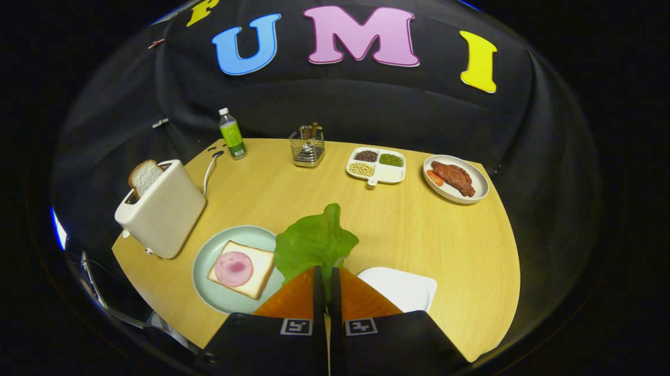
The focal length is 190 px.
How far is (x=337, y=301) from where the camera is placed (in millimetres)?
87

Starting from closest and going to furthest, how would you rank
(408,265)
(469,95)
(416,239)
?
(408,265), (416,239), (469,95)

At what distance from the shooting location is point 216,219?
394mm

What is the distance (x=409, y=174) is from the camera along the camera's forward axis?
1.600 ft

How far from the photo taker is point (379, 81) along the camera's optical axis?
506mm

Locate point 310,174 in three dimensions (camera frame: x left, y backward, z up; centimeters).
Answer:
(6.6, -51.1, 4.2)

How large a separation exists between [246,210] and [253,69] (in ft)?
1.98

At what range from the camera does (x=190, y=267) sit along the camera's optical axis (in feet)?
0.92

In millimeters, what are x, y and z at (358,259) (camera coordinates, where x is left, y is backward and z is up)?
(-41, -308, -143)

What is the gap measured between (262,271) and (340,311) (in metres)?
0.24

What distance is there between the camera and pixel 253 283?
250 millimetres

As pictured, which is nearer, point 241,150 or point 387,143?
point 241,150

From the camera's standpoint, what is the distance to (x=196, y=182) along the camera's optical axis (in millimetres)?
531

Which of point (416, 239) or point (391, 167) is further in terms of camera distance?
point (391, 167)

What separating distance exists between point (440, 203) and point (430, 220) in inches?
2.68

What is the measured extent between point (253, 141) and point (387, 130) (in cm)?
54.9

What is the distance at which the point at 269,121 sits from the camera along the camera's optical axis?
70.4 cm
